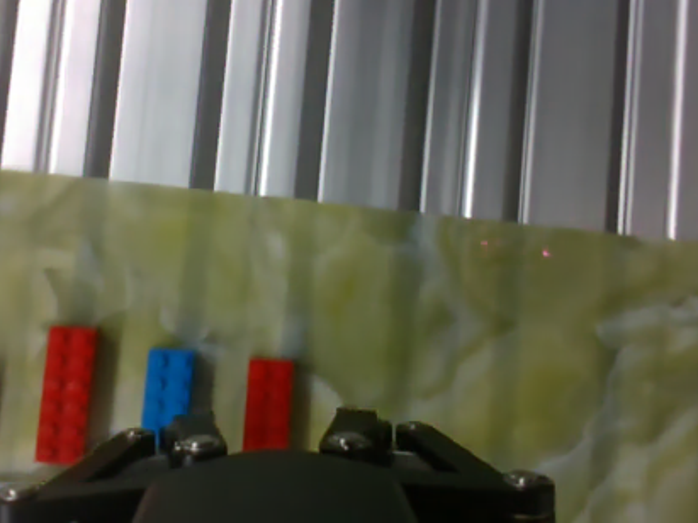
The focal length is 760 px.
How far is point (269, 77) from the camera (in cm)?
28.9
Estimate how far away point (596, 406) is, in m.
0.28
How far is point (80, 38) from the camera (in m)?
0.29
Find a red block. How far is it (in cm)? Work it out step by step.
Pixel: (70, 352)
Edge pixels: (58, 462), (74, 327)
Apparent size = sqrt((74 - 58)**2 + (462 - 327)**2) = 136 px
Real size ~ 4.6 cm
Distance from the camera = focal length * real size / apparent size = 760 * 4.6 / 136 = 25.7 cm
